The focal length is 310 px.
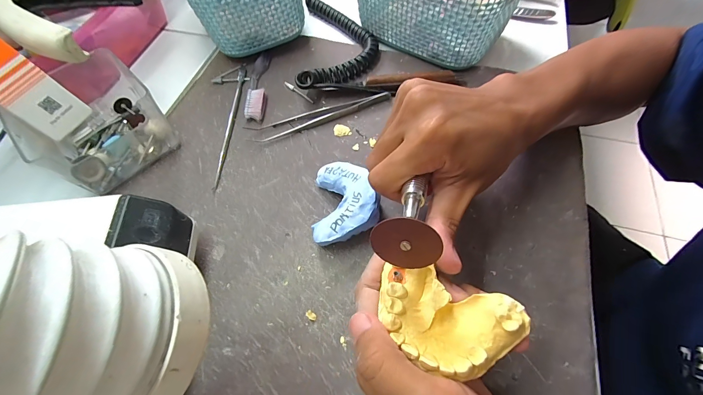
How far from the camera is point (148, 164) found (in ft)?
0.927

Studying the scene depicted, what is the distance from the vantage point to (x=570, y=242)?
0.774ft

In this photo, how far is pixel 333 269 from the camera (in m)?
0.232

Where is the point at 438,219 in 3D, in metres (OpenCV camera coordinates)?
(0.049, 0.012, 0.173)

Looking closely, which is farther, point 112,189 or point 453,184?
point 112,189

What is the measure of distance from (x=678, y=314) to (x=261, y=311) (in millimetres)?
335

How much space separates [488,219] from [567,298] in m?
0.075

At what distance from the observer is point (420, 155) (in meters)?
0.170

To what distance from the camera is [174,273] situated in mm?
109

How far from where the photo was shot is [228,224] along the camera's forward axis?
25.3cm

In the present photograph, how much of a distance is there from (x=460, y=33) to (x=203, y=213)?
0.935 ft

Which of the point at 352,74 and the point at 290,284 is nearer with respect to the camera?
the point at 290,284

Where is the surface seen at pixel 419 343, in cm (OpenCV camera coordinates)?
(3.3, 7.0, 14.8)

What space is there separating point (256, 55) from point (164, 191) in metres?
0.179

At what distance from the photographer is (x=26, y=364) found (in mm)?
70

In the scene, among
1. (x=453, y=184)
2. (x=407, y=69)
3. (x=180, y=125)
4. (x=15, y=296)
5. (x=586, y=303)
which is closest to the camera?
(x=15, y=296)

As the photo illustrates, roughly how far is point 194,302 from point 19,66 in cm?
27.2

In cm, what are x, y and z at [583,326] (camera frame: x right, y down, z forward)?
(15.6, 8.7, 20.6)

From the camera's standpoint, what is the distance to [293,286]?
227mm

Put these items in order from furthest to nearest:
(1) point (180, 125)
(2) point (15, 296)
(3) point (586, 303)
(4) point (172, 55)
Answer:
(4) point (172, 55) → (1) point (180, 125) → (3) point (586, 303) → (2) point (15, 296)

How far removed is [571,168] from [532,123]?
0.098 meters

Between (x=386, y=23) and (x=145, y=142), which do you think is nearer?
(x=145, y=142)

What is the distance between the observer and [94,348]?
0.268 feet
